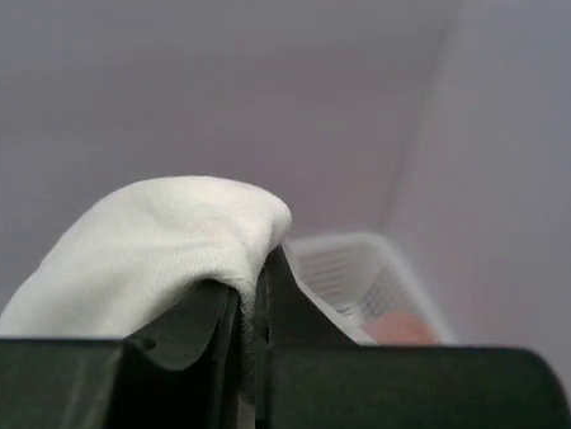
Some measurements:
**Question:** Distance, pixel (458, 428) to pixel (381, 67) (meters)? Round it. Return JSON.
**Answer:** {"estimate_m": 0.47}

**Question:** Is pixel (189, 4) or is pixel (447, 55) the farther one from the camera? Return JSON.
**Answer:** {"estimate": "pixel (447, 55)"}

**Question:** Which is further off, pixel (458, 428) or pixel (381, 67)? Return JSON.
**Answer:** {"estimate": "pixel (381, 67)"}

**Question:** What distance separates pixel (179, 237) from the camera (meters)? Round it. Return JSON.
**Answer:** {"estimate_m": 0.12}

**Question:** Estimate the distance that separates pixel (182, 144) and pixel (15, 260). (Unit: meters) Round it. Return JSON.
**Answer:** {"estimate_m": 0.21}

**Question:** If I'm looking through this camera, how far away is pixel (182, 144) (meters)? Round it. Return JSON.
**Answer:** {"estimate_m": 0.45}

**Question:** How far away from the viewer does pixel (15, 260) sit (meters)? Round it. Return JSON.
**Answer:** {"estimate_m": 0.48}

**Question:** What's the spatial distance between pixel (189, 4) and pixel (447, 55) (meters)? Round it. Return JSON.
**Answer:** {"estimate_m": 0.26}

